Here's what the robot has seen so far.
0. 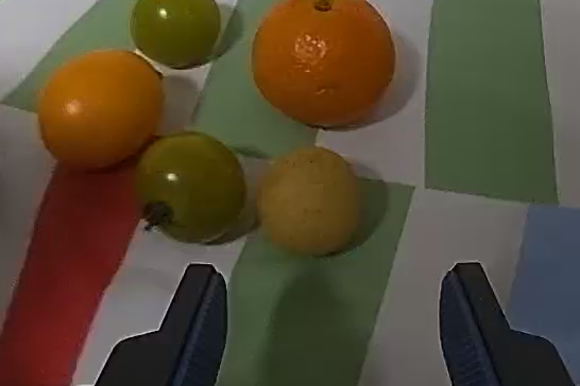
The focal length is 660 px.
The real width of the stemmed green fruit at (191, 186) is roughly 3 cm.
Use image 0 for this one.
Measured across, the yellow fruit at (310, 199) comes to 3 cm.
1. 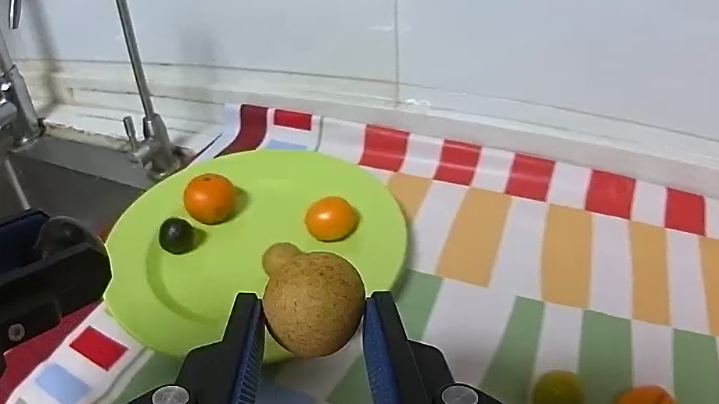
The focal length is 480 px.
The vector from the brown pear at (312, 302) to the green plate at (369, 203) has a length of 25 cm.
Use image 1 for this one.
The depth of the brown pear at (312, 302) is 11 cm.
